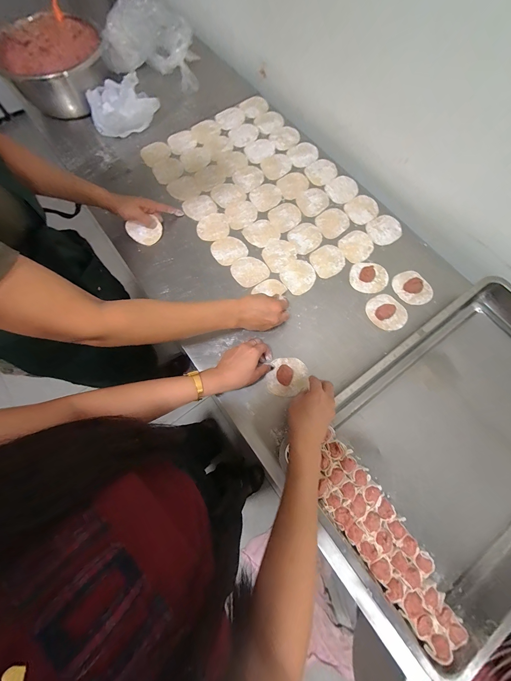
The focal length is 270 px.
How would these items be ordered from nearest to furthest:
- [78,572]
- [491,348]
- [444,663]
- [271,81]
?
[78,572] < [444,663] < [491,348] < [271,81]

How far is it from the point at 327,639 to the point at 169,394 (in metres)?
1.21

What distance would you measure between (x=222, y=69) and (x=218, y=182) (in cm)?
38.7

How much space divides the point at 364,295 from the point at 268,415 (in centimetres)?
33.2

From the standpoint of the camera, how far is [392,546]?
421mm

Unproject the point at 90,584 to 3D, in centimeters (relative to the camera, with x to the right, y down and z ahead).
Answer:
(-9.4, 13.9, 15.3)

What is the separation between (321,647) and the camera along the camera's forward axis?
0.97 metres

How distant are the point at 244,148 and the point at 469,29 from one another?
2.156 ft

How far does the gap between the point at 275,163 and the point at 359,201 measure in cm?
24.2

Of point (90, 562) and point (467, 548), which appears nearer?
point (90, 562)

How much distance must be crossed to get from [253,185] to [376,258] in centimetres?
35.7

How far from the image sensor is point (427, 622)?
1.267ft

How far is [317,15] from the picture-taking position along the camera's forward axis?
0.73 meters

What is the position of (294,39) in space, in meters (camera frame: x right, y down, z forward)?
(0.109, -0.847, 0.758)

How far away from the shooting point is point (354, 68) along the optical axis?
0.77m

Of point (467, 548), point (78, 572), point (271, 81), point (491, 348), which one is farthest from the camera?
point (271, 81)

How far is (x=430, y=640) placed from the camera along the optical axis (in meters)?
0.39

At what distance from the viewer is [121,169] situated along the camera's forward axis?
2.236 feet

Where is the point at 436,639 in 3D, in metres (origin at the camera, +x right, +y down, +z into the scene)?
(0.255, 0.421, 0.380)

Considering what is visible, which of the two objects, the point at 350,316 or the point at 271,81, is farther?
the point at 271,81

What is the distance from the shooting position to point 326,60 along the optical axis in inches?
30.21

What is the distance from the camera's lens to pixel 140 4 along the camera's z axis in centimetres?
68.1
